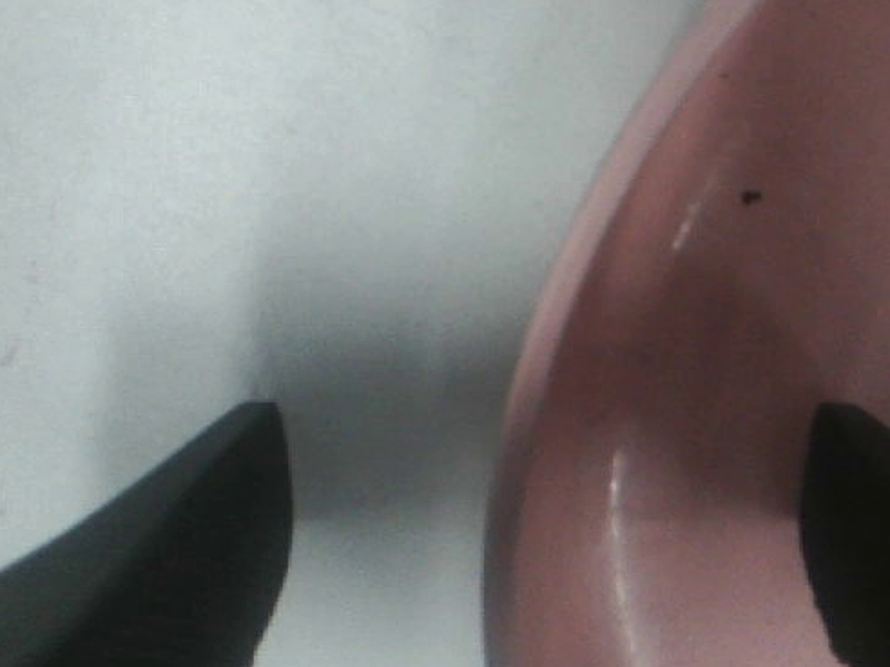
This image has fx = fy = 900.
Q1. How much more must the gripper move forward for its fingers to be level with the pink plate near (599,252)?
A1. around 0.2 in

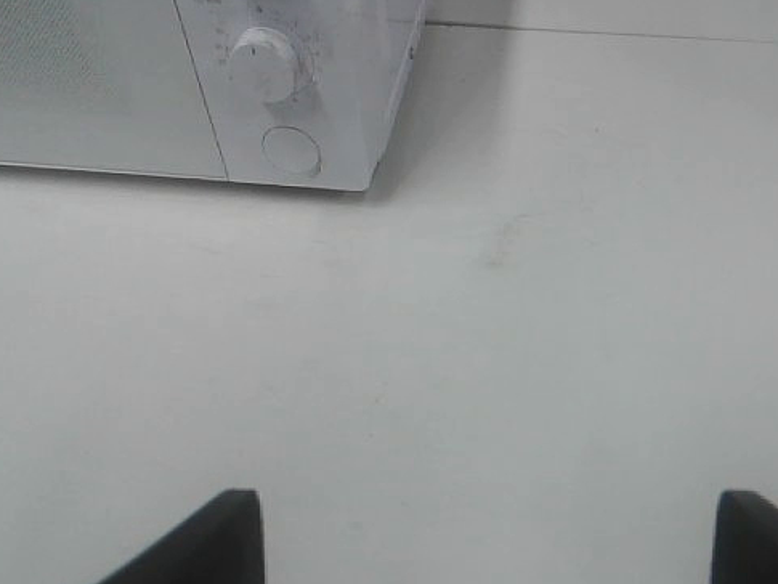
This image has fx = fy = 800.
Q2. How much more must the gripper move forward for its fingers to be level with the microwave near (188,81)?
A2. around 15.6 in

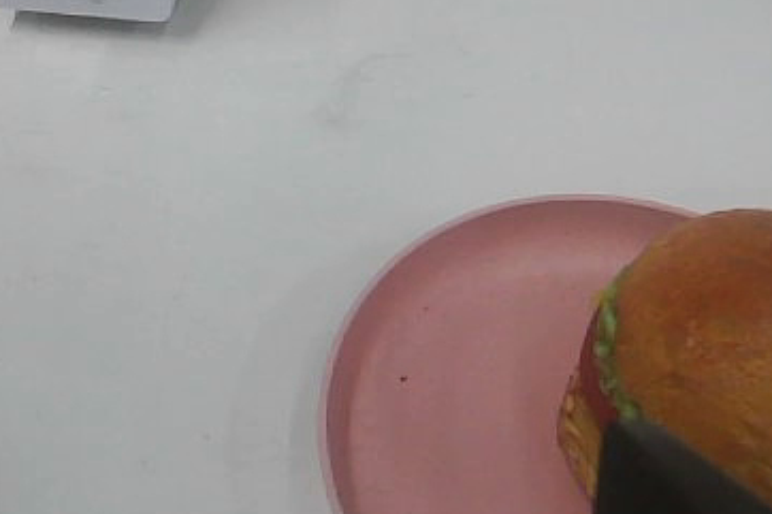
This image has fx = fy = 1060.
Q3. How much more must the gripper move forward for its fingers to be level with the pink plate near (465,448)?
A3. around 8.6 in

